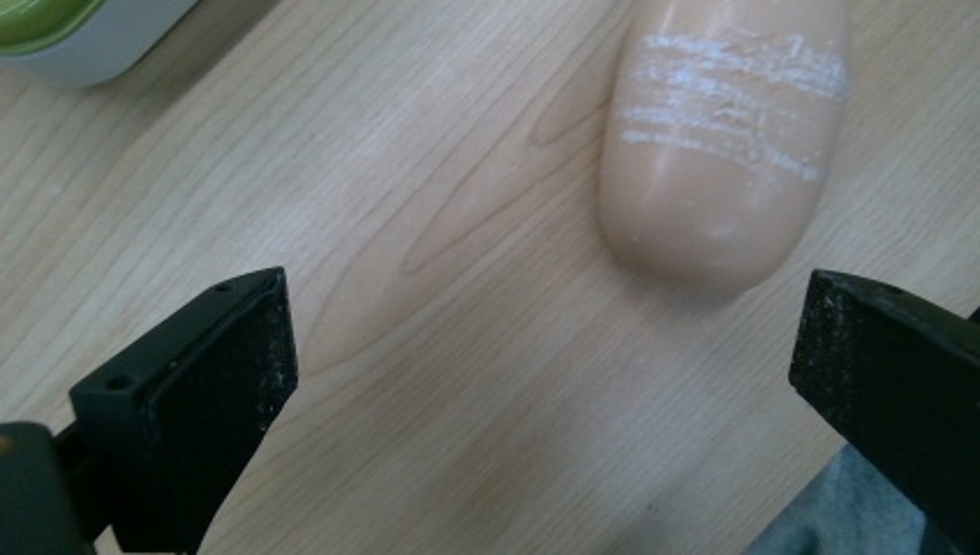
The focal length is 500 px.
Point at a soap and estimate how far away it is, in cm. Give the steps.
Pixel: (724, 139)
Edges: (608, 115), (831, 152)
Span in pixels = sqrt((831 - 608)^2 + (152 - 115)^2) = 226 px
Real span ≈ 5.5 cm
Distance = focal length * real span / span in pixels = 500 * 5.5 / 226 = 12.2 cm
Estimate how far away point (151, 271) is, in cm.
13.9
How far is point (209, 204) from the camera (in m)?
0.14
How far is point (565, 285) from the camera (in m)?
0.14
